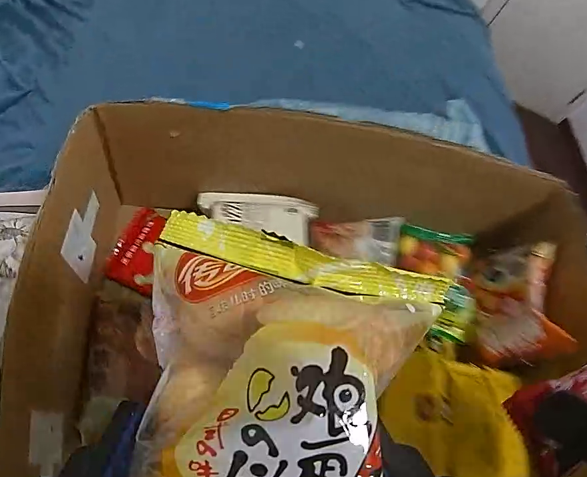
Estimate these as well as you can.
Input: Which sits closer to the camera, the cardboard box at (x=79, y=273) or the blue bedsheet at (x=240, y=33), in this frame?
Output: The cardboard box is closest.
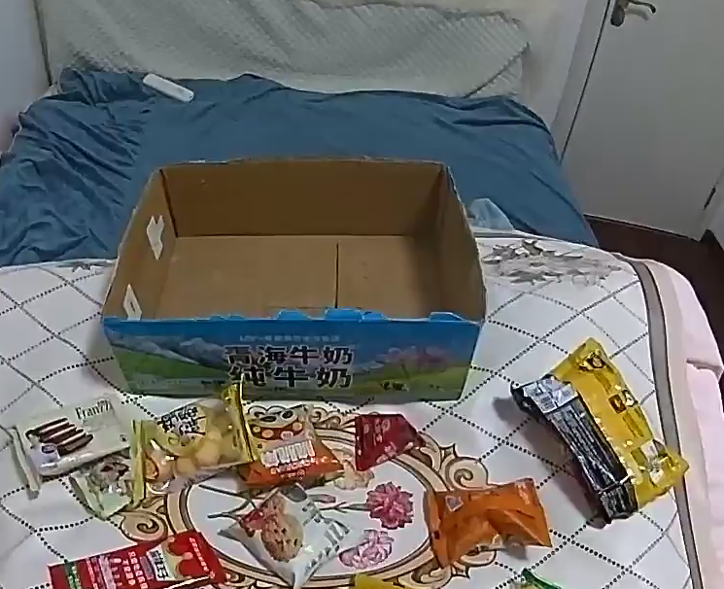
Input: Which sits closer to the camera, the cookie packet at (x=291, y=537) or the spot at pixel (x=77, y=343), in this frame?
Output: The cookie packet at (x=291, y=537) is closest.
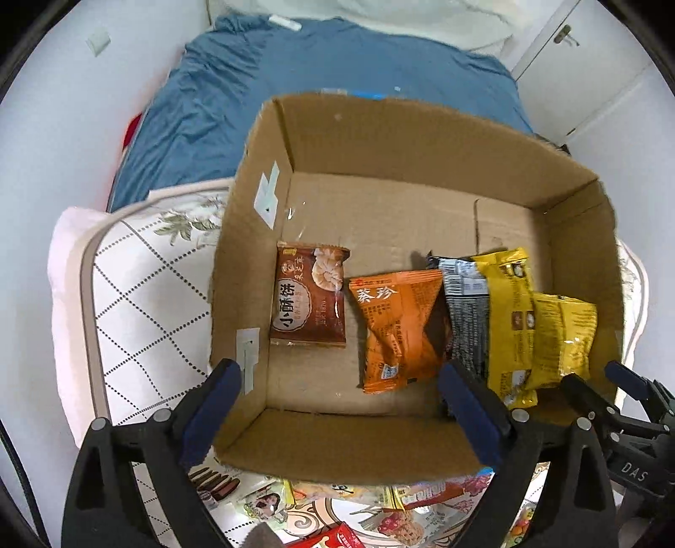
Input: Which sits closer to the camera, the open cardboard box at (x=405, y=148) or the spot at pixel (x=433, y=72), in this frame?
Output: The open cardboard box at (x=405, y=148) is closest.
